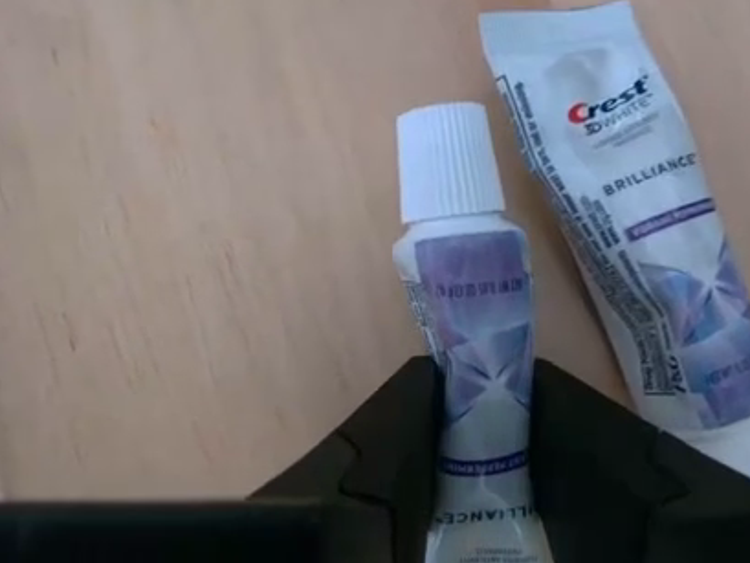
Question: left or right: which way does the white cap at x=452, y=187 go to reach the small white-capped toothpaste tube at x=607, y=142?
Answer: right

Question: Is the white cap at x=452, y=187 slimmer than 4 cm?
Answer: yes

